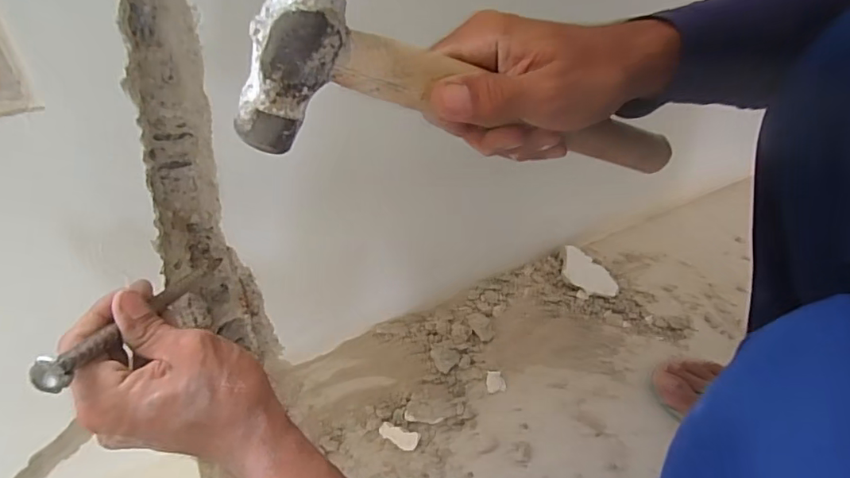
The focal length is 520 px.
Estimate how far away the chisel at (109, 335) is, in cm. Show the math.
Edges: (34, 388), (216, 258)
Physical span ≈ 15.7 cm
Span in pixels = sqrt((216 - 34)^2 + (388 - 258)^2) = 224 px
Depth = focal length * physical span / span in pixels = 520 * 15.7 / 224 = 36.4 cm
